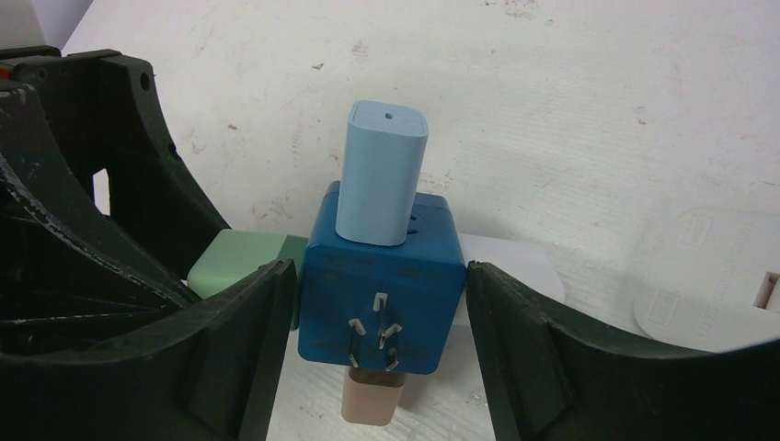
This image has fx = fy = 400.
[request] How far is the blue cube socket from my fingertips? Answer in cm. Roughly is fine.
[reply] About 1 centimeter
